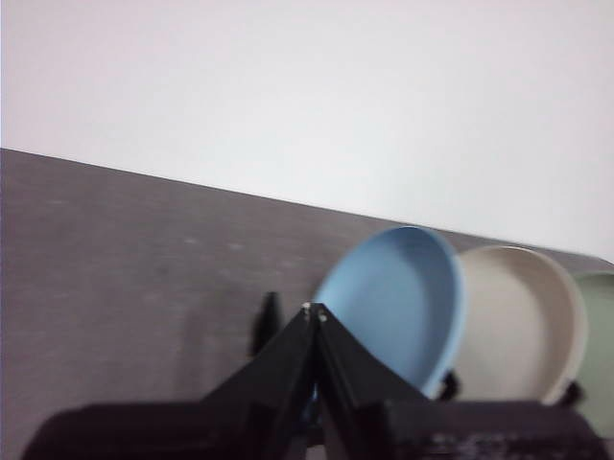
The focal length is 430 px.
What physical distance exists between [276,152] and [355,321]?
0.422 metres

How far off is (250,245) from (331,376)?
0.574 meters

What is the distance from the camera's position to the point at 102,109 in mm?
694

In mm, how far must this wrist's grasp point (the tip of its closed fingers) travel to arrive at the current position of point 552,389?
331

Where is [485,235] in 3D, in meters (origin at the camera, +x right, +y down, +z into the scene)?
(0.391, 0.011, 0.995)

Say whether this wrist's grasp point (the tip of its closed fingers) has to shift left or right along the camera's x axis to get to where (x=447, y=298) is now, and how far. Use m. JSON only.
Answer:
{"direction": "right", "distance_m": 0.114}

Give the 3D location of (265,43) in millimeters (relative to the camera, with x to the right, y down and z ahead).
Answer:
(-78, -298, 696)

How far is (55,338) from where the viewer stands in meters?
0.410

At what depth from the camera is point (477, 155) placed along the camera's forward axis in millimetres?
879

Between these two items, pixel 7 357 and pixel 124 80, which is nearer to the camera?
pixel 7 357

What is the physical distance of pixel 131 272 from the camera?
52.3 centimetres

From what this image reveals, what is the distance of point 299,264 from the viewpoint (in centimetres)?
65.3

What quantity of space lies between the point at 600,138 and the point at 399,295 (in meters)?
0.747

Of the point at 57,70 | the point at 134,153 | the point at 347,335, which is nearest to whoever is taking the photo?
the point at 347,335

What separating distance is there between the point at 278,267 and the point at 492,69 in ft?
1.755

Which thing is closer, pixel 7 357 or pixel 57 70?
pixel 7 357

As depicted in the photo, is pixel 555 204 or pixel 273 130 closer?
pixel 273 130

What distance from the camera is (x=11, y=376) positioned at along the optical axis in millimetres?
365

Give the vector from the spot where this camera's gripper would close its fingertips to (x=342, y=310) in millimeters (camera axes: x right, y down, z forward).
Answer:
(31, 60, 343)

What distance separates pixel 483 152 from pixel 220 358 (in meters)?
0.677

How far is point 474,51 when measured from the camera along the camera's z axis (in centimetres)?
76.8

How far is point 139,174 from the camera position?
0.750m

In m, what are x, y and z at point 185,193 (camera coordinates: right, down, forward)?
(-0.218, -0.064, 0.741)

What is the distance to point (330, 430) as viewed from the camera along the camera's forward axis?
0.099 metres

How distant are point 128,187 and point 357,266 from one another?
424 millimetres

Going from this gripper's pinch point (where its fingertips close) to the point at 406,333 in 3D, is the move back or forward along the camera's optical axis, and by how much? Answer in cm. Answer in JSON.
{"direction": "forward", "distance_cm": 27.6}

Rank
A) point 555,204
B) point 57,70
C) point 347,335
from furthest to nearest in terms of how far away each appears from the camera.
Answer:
point 555,204 > point 57,70 > point 347,335
